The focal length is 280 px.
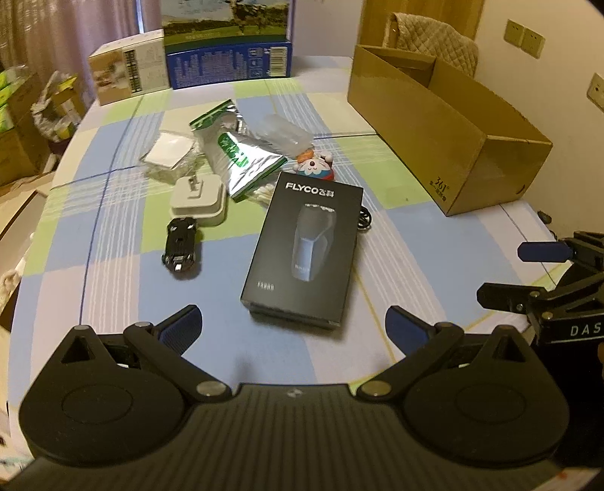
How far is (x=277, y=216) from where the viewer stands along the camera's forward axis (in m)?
0.238

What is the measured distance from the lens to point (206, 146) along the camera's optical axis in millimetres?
374

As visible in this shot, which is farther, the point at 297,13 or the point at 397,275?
the point at 297,13

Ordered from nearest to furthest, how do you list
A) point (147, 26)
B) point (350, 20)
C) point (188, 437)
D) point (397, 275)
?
point (188, 437)
point (397, 275)
point (350, 20)
point (147, 26)

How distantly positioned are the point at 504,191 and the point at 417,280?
9.02 inches

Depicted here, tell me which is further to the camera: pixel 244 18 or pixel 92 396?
pixel 244 18

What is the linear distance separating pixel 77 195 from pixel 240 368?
13.69 inches

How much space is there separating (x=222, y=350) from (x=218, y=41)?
58.4 cm

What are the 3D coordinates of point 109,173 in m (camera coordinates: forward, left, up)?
(0.357, 0.284, 0.102)

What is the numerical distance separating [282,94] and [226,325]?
0.475m

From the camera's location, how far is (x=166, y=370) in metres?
0.065

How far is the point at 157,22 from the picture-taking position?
1.025 m

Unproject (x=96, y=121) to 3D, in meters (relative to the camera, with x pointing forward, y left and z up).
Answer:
(0.453, 0.423, 0.253)

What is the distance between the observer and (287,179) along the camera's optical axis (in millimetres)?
254

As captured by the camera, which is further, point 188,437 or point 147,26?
point 147,26

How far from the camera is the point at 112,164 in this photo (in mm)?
369

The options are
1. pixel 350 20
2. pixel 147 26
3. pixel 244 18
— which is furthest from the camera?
pixel 147 26

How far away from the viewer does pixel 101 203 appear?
32.1cm

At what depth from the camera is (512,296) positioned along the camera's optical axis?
140mm

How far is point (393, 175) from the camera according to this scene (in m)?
0.388

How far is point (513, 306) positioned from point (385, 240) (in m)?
0.180

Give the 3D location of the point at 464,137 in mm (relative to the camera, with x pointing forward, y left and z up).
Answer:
(270, -198, 119)

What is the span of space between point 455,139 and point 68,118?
4.100 ft
